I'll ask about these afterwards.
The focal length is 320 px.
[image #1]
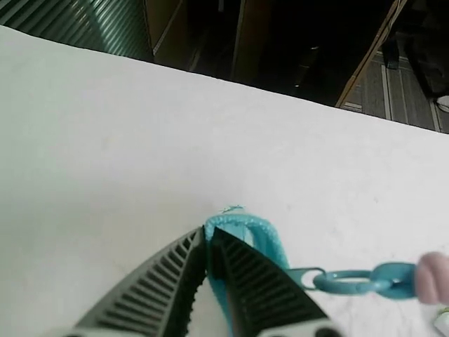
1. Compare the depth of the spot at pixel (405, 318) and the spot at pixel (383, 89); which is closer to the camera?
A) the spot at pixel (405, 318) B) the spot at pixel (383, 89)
A) the spot at pixel (405, 318)
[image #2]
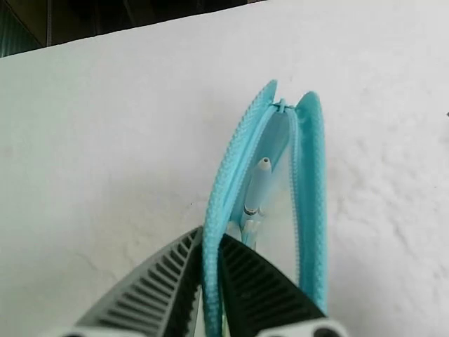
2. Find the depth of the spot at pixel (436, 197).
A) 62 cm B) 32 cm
B) 32 cm
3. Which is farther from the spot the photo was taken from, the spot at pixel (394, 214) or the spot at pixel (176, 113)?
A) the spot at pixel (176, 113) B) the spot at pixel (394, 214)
A) the spot at pixel (176, 113)
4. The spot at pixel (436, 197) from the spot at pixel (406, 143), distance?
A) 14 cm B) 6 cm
B) 6 cm
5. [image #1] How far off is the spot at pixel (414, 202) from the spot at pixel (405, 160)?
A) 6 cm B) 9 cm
A) 6 cm
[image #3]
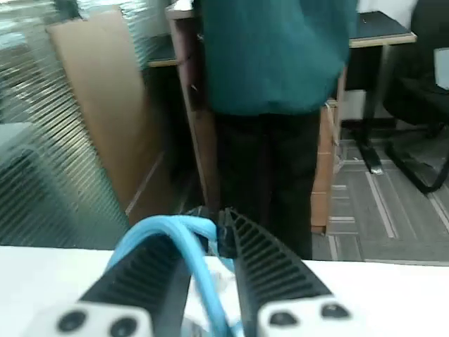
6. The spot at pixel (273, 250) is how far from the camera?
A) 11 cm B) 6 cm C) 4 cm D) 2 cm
A) 11 cm
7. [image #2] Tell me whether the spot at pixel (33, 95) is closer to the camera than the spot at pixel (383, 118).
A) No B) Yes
A) No
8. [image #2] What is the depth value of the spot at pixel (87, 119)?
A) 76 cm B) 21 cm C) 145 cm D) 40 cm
D) 40 cm
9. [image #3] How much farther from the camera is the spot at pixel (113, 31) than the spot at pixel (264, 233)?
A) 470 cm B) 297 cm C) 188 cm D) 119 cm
D) 119 cm
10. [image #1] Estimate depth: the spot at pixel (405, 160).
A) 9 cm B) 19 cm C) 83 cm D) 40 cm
D) 40 cm
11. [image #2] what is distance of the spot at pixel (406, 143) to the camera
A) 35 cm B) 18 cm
A) 35 cm
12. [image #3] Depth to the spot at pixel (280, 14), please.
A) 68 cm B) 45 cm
A) 68 cm
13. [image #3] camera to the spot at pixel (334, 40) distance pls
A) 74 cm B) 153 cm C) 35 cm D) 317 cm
A) 74 cm
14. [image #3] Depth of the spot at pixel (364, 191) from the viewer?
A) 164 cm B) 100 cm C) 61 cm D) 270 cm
A) 164 cm
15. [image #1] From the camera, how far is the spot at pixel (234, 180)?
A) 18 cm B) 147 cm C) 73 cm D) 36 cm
D) 36 cm
